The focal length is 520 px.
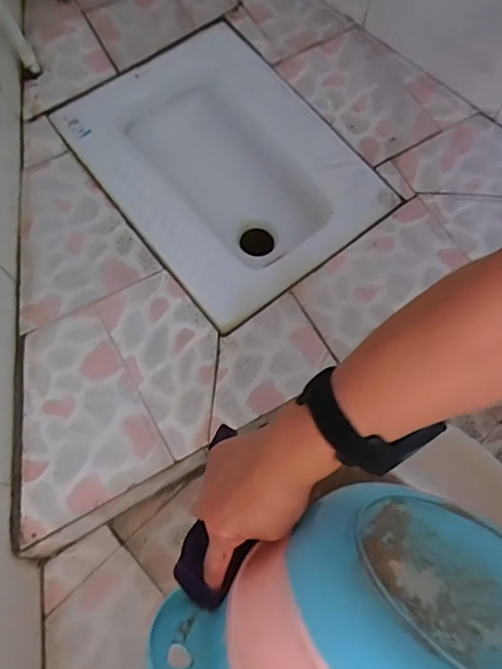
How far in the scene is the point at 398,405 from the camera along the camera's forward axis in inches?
12.32

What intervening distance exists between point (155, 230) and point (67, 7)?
1.761ft

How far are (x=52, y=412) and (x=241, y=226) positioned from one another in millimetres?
519

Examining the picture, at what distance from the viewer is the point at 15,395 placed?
0.785 meters

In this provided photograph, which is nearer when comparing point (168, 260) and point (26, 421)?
point (26, 421)

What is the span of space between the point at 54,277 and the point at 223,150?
41.6 centimetres

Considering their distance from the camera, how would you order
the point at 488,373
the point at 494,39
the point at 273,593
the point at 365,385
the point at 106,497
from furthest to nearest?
1. the point at 494,39
2. the point at 106,497
3. the point at 273,593
4. the point at 365,385
5. the point at 488,373

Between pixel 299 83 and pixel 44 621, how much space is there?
1024 mm

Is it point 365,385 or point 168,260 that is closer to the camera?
point 365,385

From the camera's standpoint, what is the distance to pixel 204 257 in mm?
872

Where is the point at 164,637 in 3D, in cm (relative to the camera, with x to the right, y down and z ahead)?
(-6.4, 22.4, 38.2)

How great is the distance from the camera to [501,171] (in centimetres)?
96.6

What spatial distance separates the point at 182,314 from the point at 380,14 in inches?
25.79

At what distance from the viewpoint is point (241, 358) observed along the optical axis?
0.811 m

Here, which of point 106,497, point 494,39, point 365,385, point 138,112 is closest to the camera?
point 365,385

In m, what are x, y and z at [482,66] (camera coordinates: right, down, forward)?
(0.413, -0.478, 0.924)

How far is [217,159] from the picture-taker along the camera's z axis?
103.1 cm

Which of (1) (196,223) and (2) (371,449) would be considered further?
(1) (196,223)

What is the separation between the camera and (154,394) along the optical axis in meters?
0.799

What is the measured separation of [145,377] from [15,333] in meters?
0.215

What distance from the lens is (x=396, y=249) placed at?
894 millimetres

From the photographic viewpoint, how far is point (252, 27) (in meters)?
1.024

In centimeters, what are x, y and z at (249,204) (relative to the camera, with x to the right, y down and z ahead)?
(-0.4, -26.1, 103.9)
